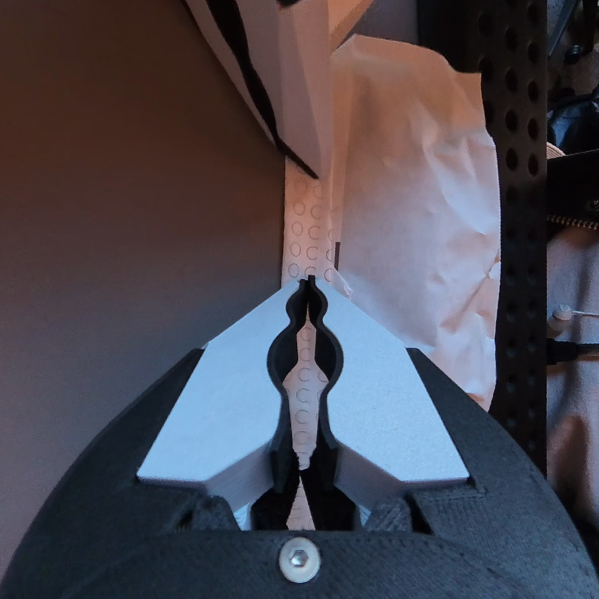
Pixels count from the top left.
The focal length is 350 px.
The camera depth at pixel column 367, row 298 is 14.6 cm.
Of pixel column 431, row 263 and pixel column 567, row 364, the more distant from the viewpoint is pixel column 567, row 364.
The camera sees pixel column 435, row 214 at a depth of 14.3 cm.
Measured from the camera, the closer of pixel column 130, row 105 and pixel column 238, row 387 is pixel column 238, row 387.
Seen from the camera, pixel column 414, row 49 lies at a depth of 16.1 cm.
